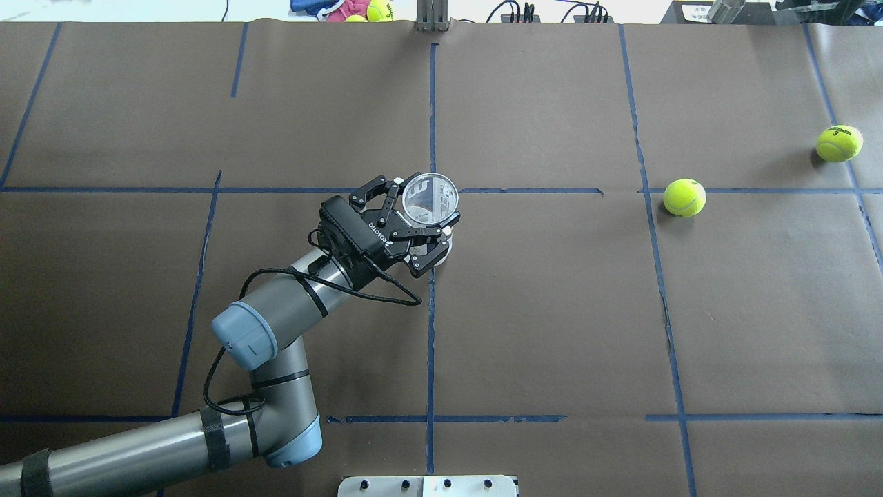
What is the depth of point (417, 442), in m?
0.74
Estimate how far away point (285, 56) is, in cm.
100.5
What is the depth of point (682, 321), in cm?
81.6
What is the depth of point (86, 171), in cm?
90.2
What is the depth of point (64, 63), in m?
0.99
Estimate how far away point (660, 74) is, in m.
0.99
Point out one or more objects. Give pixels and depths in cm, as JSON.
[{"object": "yellow ball among toys", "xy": [378, 11], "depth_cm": 111.5}, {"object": "pink and blue toy pile", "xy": [325, 11], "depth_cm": 116.6}, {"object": "aluminium frame post", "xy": [431, 14], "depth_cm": 99.0}]
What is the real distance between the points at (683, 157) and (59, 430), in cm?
116.1
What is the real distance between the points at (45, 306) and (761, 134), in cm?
134.0
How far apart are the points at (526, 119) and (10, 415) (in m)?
1.00
